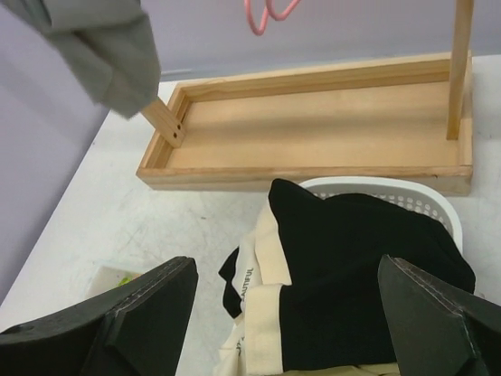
Input: Fingertips to the grey garment seen at (101, 35), what's the distance? Give it in mm.
Output: 338 mm
Input: Is the separation between the black cloth seen at (336, 238) and the tool tip below 500 mm?
Output: Yes
